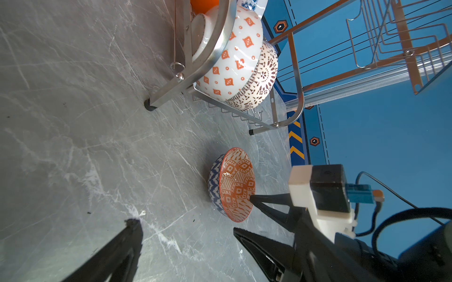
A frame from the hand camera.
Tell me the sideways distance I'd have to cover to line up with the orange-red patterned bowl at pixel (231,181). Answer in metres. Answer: Right: 0.025 metres.
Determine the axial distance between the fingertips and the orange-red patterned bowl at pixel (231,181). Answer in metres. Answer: 0.185 metres.
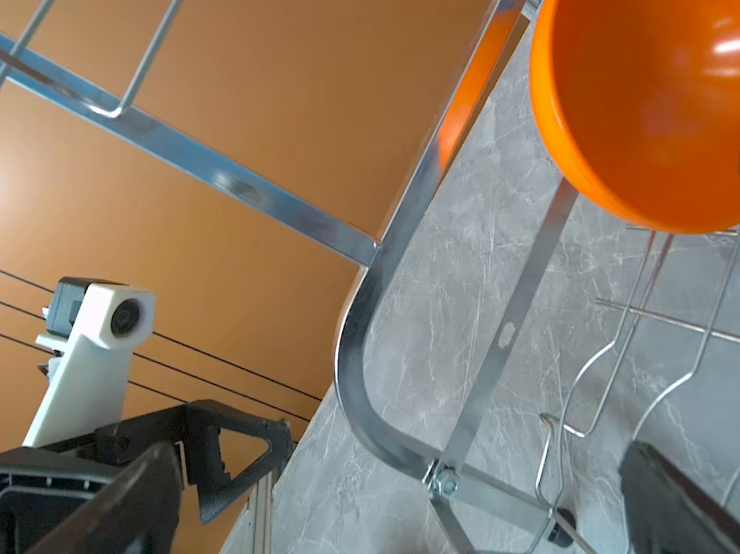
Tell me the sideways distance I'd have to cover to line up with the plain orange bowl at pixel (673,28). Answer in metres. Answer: Right: 0.112 metres.
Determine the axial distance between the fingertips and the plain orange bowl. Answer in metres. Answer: 0.128 metres.
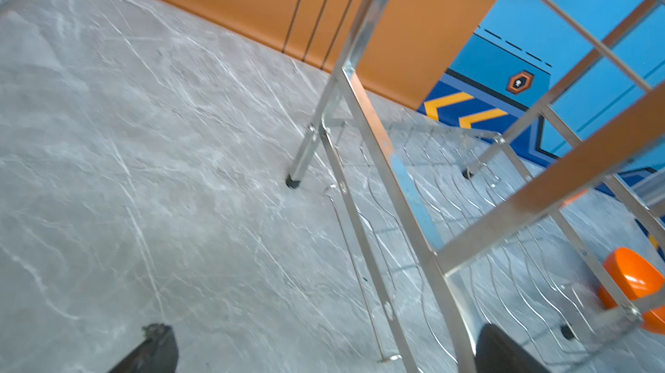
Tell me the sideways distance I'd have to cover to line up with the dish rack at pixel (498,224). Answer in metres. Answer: Right: 0.072 metres.
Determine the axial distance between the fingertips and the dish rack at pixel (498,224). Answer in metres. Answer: 0.043 metres.
